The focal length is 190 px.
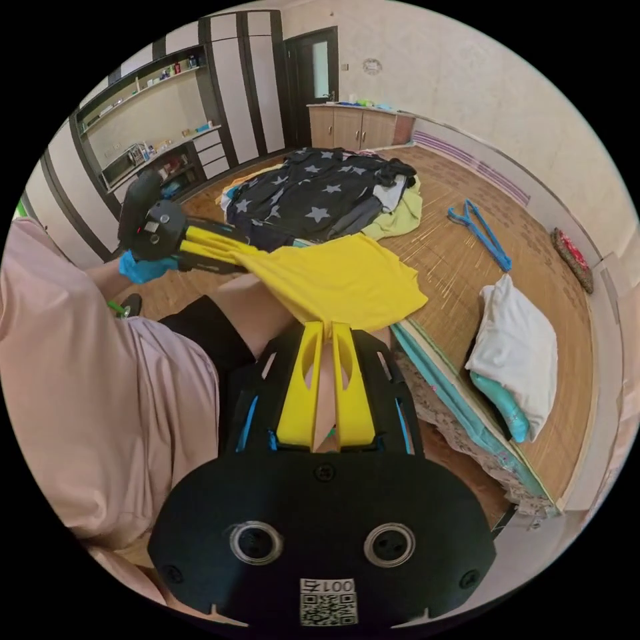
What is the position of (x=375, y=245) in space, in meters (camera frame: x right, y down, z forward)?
(0.134, -0.201, 0.432)

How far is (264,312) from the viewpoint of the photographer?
1.145 ft

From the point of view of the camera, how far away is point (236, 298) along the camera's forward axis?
0.34 metres

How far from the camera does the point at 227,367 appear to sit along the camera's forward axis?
12.11 inches

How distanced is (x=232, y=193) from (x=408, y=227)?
0.71 m

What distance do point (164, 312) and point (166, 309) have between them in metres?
0.03

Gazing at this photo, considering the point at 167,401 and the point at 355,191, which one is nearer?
the point at 167,401

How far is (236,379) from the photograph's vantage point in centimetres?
29.9

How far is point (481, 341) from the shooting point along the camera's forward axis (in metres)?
0.30

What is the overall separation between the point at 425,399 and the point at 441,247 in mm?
477

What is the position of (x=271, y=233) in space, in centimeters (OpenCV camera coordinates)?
(-15.3, -27.8, 51.5)

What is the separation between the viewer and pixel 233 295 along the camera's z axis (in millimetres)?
336

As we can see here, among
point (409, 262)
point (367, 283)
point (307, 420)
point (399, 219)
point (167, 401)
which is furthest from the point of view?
point (399, 219)

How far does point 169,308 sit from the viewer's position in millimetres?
1105

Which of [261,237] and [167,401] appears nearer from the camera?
[167,401]

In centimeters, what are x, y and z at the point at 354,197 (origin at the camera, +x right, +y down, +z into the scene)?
(10.6, -42.1, 52.8)

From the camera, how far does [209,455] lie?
19.2cm

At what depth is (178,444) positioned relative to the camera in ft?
0.53

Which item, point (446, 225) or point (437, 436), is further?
point (437, 436)

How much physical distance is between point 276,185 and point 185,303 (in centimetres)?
101.5

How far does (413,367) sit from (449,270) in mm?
312

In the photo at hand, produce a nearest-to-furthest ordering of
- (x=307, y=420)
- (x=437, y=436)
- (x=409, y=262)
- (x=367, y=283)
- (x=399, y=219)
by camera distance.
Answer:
(x=307, y=420)
(x=367, y=283)
(x=409, y=262)
(x=399, y=219)
(x=437, y=436)

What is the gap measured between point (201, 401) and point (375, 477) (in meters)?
0.28
